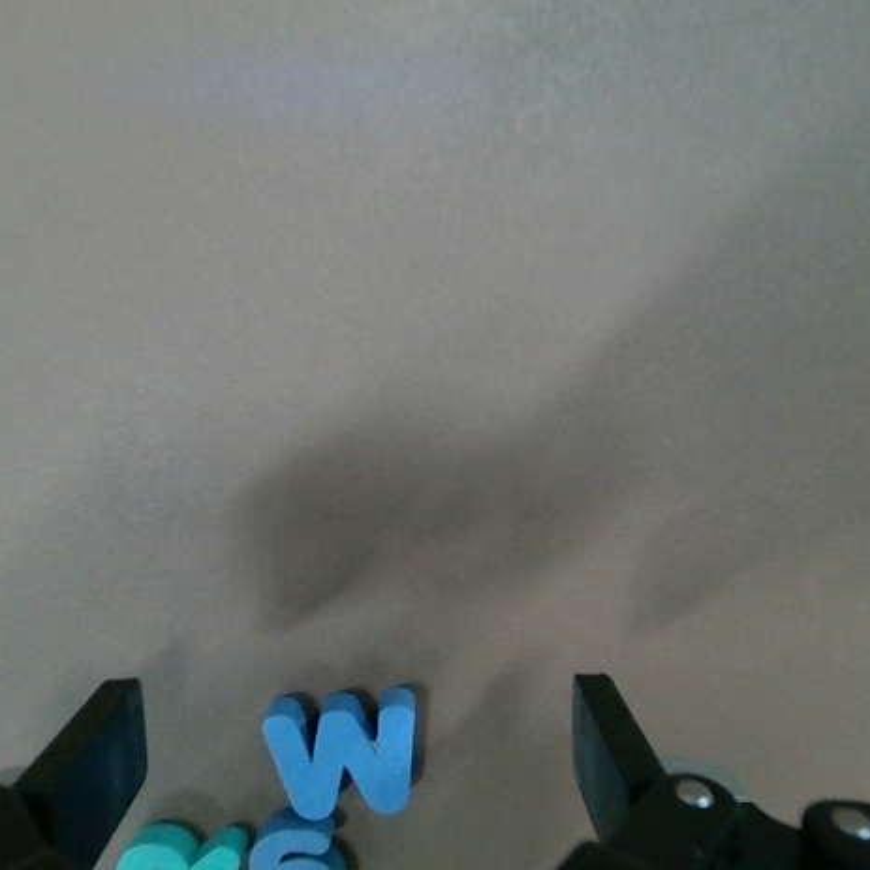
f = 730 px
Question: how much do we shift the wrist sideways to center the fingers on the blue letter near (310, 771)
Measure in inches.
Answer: left 0.5 inches

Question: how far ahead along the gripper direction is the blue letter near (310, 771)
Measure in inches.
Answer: 0.6 inches

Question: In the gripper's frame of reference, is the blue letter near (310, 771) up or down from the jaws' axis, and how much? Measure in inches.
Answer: down 1.2 inches

